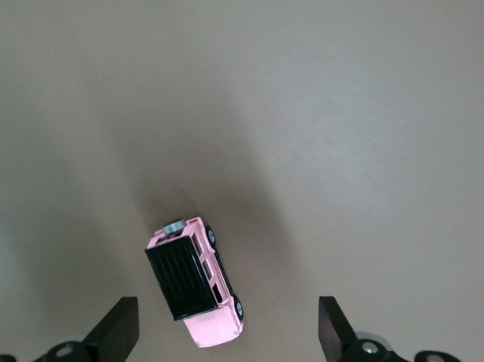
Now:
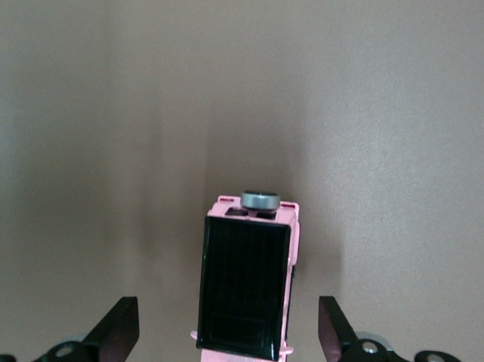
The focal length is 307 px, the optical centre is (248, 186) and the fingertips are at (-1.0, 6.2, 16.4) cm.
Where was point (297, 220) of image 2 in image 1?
[202, 226]
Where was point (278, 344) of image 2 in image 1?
[213, 298]
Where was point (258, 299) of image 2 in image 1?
[191, 280]
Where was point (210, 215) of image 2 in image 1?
[147, 248]
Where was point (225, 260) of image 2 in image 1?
[165, 269]
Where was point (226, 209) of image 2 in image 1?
[156, 240]
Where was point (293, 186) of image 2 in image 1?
[196, 202]
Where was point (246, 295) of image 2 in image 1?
[184, 281]
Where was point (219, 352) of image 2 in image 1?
[191, 317]
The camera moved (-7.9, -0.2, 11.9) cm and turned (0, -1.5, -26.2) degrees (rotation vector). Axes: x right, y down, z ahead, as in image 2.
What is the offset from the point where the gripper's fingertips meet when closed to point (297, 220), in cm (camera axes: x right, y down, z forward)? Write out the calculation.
Same point in image 1: (202, 226)
Lens distortion: small
Corrected for the turn = (202, 226) rotated by (0, 1.5, 26.2) degrees = (197, 203)
Shift in x = 197 - 297 = -100 px
Pixels from centre = 197 - 248 = -51 px
Depth = (focal length * move right - pixels from centre * move ahead) / shift = (307 * (-7.9) - (-51) * 11.9) / (-100) = (-2425.3 - (-606.9)) / (-100) = -1818.4 / (-100) = 18.2 cm
Right of the camera = (x - centre x) * depth / focal length = (297 - 248) * 18.2 / 307 = 2.9 cm
Down from the camera = (y - centre y) * depth / focal length = (220 - 186) * 18.2 / 307 = 2.0 cm
Offset = (right, down, depth) - fingertips = (2.9, 2.0, 18.2) - (-1.0, 6.2, 16.4) = (3.9, -4.2, 1.8) cm
Would the fingertips close on that exact spot? no
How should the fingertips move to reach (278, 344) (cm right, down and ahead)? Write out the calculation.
Same point in image 1: (213, 298)
Lens distortion: small
Corrected for the turn = (213, 298) rotated by (0, 1.5, 26.2) degrees = (175, 272)
Shift in x = 175 - 278 = -103 px
Pixels from centre = 175 - 248 = -73 px
Depth = (focal length * move right - pixels from centre * move ahead) / shift = (307 * (-7.9) - (-73) * 11.9) / (-103) = (-2425.3 - (-868.7)) / (-103) = -1556.6 / (-103) = 15.1 cm
Right of the camera = (x - centre x) * depth / focal length = (278 - 248) * 15.1 / 307 = 1.5 cm
Down from the camera = (y - centre y) * depth / focal length = (344 - 186) * 15.1 / 307 = 7.8 cm
Offset = (right, down, depth) - fingertips = (1.5, 7.8, 15.1) - (-1.0, 6.2, 16.4) = (2.5, 1.6, -1.3) cm
Would the fingertips close on that exact spot? maybe
